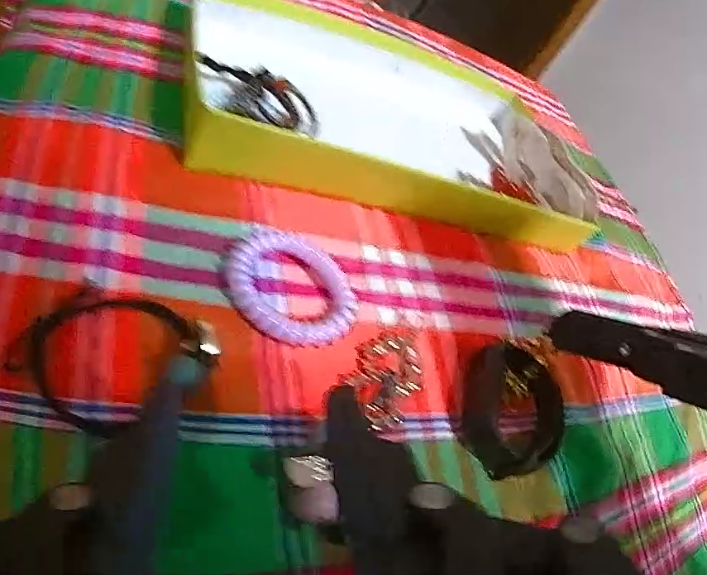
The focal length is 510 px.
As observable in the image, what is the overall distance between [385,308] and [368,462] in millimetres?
132

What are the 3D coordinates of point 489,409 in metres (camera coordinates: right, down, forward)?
(0.058, 0.050, 0.203)

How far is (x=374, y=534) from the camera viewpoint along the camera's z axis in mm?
78

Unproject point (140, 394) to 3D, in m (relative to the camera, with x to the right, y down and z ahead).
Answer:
(-0.066, 0.034, 0.147)

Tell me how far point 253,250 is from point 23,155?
103 mm

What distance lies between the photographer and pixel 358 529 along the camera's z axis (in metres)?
0.081

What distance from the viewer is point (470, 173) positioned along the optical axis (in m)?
0.337

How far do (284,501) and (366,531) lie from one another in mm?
82

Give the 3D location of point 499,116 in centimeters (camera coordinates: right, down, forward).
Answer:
(13.2, -14.6, 41.6)

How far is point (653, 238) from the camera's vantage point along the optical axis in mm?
1717

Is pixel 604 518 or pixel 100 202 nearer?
pixel 100 202

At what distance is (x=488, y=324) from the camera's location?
254 mm

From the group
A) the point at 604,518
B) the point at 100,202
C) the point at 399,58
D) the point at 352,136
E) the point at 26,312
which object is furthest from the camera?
the point at 399,58

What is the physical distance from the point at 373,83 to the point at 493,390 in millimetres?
233

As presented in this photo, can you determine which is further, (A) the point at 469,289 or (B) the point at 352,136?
(B) the point at 352,136

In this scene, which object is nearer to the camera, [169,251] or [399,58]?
[169,251]

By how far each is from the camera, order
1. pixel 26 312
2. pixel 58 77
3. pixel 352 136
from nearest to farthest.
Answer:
pixel 26 312 < pixel 58 77 < pixel 352 136

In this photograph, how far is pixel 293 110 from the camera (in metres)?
0.249

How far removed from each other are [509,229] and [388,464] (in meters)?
0.238

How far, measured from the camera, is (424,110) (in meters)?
0.358

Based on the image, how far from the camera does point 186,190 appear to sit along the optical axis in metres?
0.203

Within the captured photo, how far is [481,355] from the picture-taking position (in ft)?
0.744

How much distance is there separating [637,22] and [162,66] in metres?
2.078
